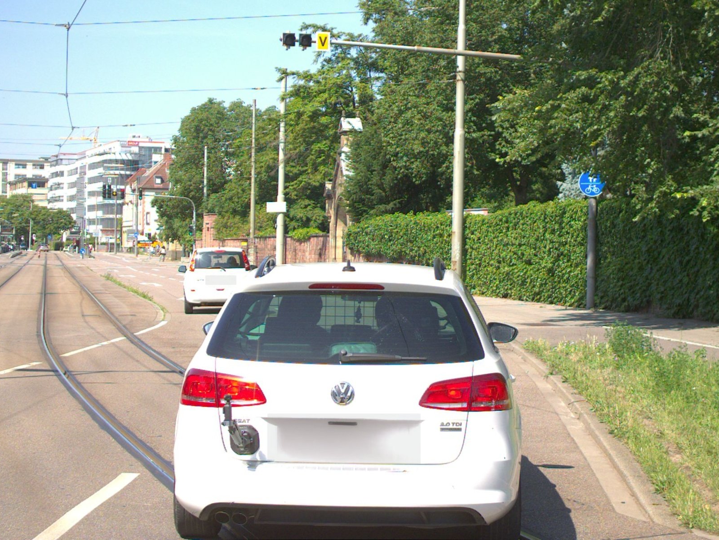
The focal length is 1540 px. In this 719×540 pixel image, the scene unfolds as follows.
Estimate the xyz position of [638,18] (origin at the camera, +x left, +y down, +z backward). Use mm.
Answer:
(-4742, -4245, -26196)

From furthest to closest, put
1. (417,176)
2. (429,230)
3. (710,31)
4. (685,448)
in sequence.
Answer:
(417,176) > (429,230) > (710,31) > (685,448)

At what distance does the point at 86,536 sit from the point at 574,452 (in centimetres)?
498

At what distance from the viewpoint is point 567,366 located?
19038 mm

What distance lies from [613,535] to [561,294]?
3017cm

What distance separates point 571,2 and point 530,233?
15322 mm

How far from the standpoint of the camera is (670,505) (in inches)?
368

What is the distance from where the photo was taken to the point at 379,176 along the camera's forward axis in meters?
58.9

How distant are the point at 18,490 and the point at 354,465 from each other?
3.85 meters

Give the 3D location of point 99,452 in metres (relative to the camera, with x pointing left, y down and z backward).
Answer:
(1.99, 1.38, -11.79)

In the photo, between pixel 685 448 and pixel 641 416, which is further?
pixel 641 416

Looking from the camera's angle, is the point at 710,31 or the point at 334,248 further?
the point at 334,248

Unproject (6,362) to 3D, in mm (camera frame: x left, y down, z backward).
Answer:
(4676, 1214, -20337)

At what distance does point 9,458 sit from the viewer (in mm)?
11322

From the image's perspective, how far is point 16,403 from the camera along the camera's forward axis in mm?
15186

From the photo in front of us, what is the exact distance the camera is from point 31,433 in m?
12.9

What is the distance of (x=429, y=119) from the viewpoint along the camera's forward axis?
56235mm

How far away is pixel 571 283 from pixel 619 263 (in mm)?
4038

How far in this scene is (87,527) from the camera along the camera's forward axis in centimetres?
859

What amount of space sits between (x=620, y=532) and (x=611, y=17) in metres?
16.9

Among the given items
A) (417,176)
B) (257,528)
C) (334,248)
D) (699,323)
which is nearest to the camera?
(257,528)

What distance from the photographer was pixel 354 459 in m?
6.73

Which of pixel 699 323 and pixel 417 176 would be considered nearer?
pixel 699 323
